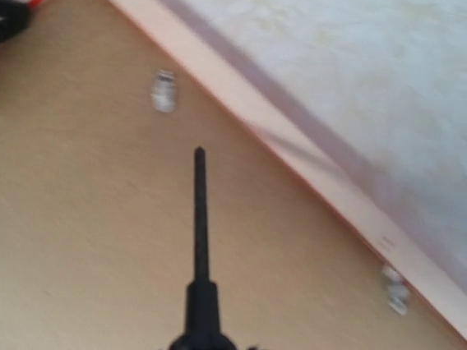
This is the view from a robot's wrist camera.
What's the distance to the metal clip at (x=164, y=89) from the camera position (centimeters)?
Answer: Depth: 21.4 centimeters.
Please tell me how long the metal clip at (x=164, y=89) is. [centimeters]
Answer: Maybe 2.2 centimeters.
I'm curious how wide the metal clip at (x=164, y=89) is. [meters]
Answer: It measures about 0.012 meters.
